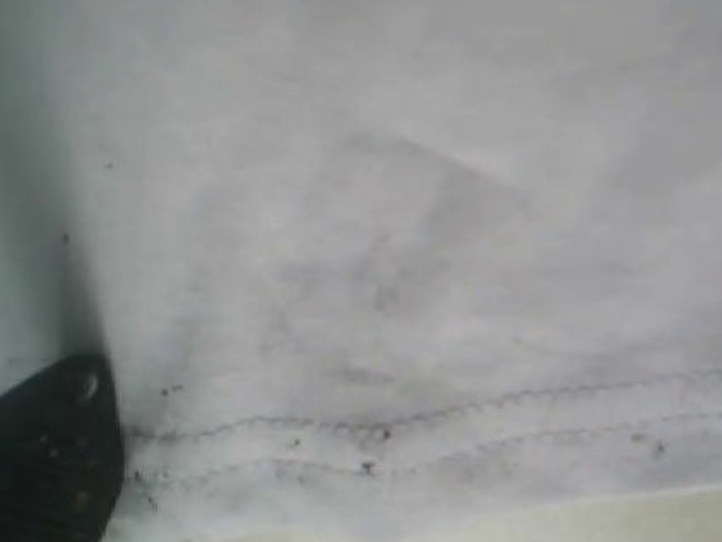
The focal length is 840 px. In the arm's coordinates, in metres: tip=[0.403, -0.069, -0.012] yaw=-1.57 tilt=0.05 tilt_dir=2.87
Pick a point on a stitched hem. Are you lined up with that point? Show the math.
Stitched hem: at (450, 441)
Going straight down, the gripper lands at: (457, 418)
Gap right in the image ≈ -0.001 m
Gap up in the image ≈ -0.004 m
Image right, in the arm's axes = (cos(yaw), sin(yaw)) = (cos(-1.57), sin(-1.57)) = (0.001, -1.000)
Image up, in the arm's axes = (-sin(yaw), cos(yaw)) = (1.000, 0.001)
Move = gap right × image right + gap up × image up = -0.001 × (0.001, -1.000) + (-0.004) × (1.000, 0.001) = (-0.004, 0.001) m
Target = tip + move = (0.403, -0.069) + (-0.004, 0.001) = (0.399, -0.068) m
Length of the move = √((-0.004)² + 0.001²) = 0.004 m
Lined up (within 0.02 m)? 0.004 < 0.02, so yes
